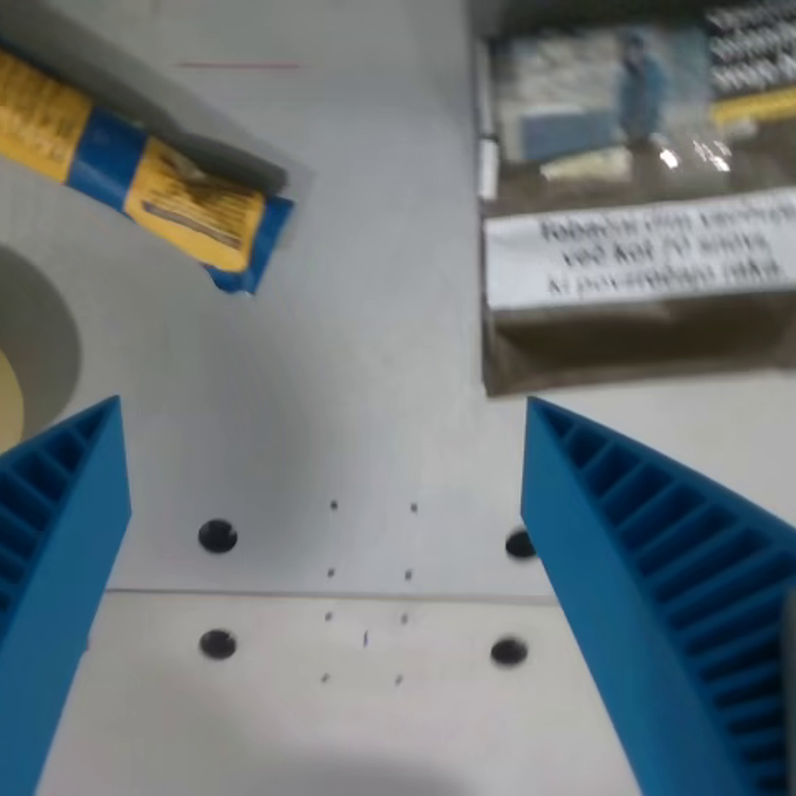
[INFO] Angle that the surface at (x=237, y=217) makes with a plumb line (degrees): 56
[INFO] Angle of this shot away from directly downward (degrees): 25
